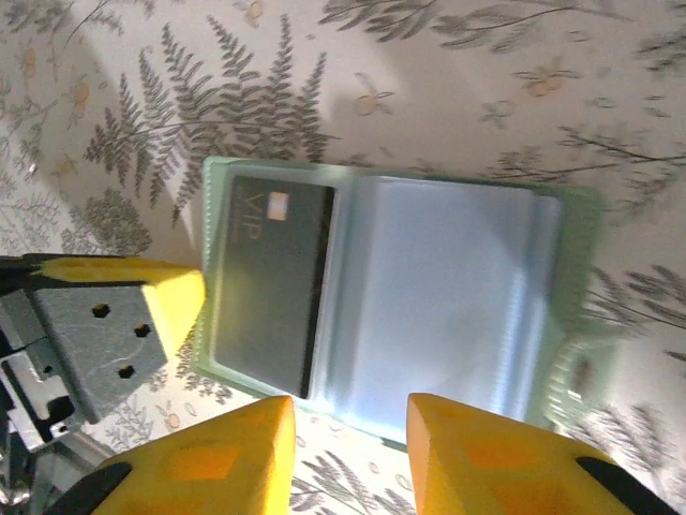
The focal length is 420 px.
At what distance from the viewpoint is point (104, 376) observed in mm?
158

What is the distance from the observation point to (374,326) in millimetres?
154

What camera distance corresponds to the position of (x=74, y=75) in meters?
0.242

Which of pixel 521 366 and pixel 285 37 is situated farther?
pixel 285 37

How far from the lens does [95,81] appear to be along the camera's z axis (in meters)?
0.234

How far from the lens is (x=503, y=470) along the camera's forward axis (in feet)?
0.209

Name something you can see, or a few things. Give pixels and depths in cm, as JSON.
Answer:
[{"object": "pale green folding card holder", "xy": [461, 290], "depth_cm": 14.2}, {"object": "dark grey credit card", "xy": [268, 284], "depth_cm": 17.4}]

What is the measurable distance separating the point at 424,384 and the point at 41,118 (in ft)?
0.905

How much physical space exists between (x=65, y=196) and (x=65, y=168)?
17 millimetres

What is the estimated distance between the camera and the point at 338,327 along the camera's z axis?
160 millimetres

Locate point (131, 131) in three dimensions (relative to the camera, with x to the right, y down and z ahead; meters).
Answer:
(-0.115, -0.067, 0.223)

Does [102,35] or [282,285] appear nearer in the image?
[282,285]

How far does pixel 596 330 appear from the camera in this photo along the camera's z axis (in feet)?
0.438

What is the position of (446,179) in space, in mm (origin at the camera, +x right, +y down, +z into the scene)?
(37, -28, 153)

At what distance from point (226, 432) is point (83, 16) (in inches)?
10.59

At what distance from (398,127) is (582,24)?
6.7 centimetres

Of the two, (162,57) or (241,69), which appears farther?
(162,57)

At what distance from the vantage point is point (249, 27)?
0.619 feet
